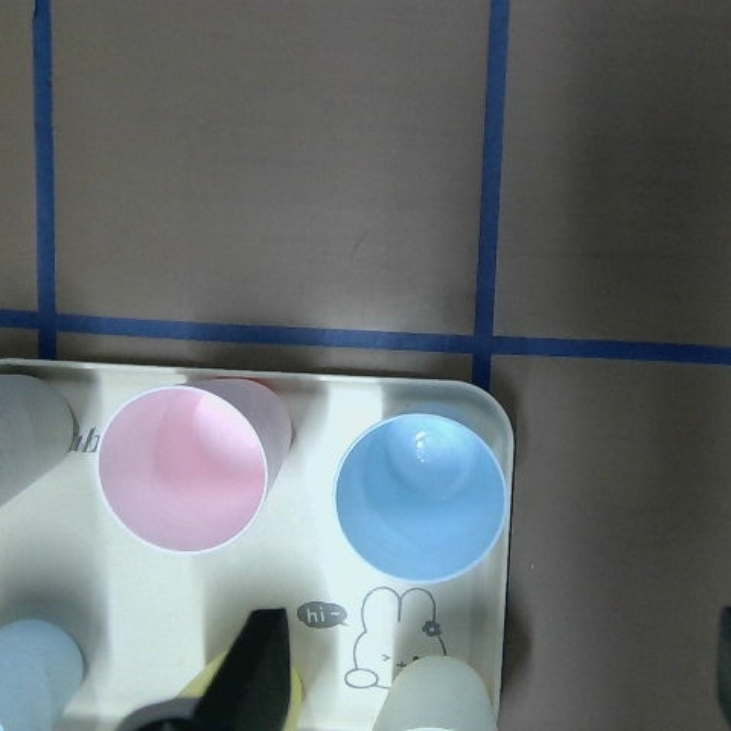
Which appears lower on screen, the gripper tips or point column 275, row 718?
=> Point column 275, row 718.
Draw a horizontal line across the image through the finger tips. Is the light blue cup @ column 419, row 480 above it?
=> Yes.
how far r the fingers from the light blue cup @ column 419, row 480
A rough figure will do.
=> Roughly 22 cm.
